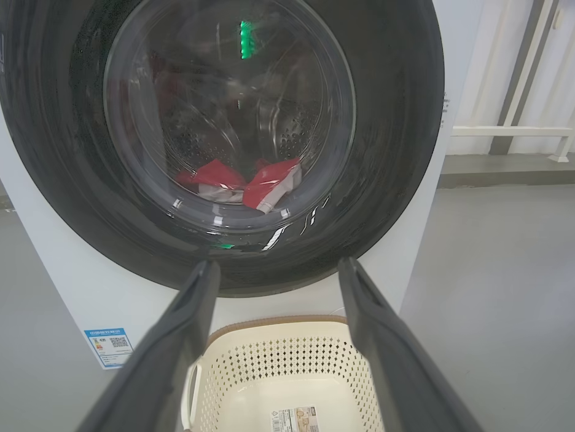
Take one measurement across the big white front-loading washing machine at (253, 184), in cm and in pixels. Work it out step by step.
Physical size: about 60.4 cm
Edges: (3, 184), (436, 184)
Size in pixels = 436 - 3 = 433 px
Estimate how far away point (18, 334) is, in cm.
67.8
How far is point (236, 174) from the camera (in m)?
0.510
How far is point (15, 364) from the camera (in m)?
0.615
